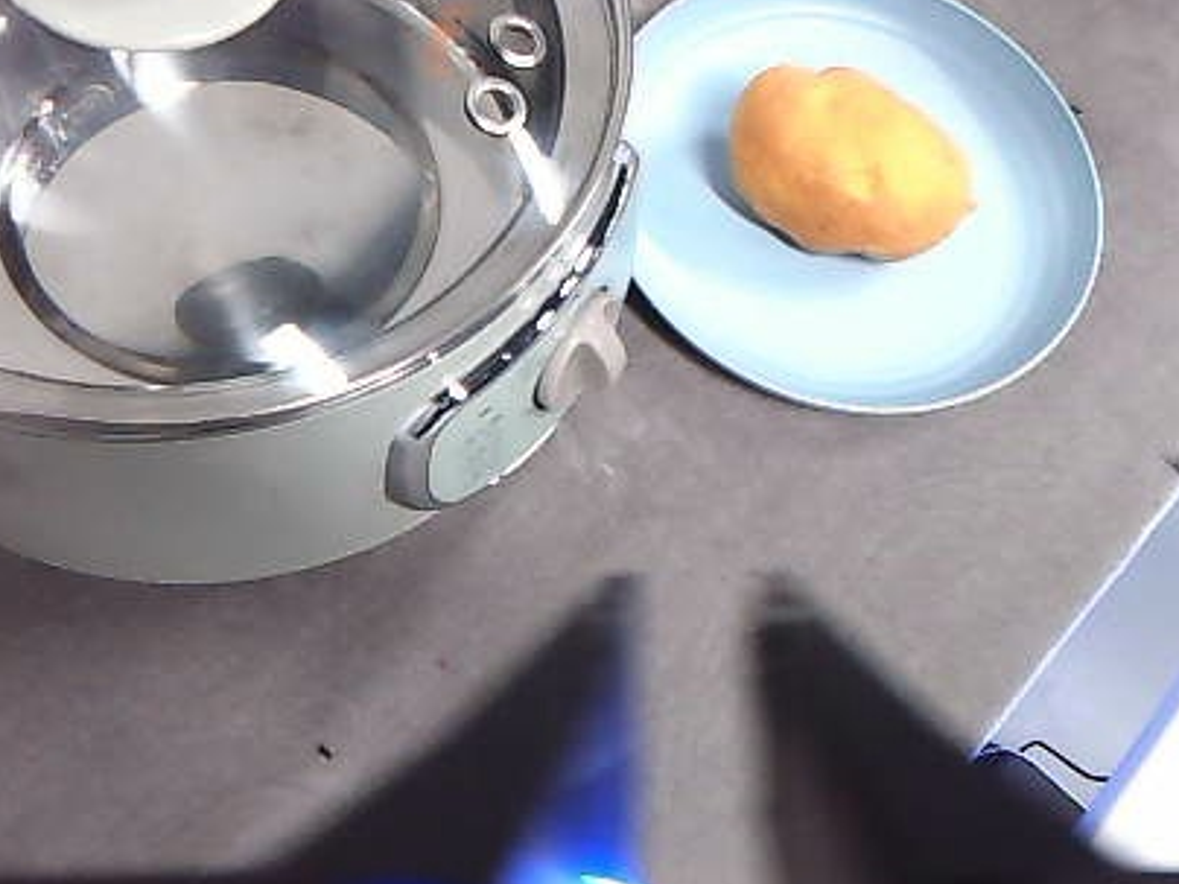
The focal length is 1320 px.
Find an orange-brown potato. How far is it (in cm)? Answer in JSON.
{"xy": [844, 170], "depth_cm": 46.4}
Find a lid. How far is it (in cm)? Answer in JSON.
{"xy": [191, 24], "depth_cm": 31.4}
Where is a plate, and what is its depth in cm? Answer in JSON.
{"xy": [929, 331], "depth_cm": 49.6}
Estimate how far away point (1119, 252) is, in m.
0.533
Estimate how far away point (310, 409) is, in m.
0.315
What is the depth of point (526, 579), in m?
0.441
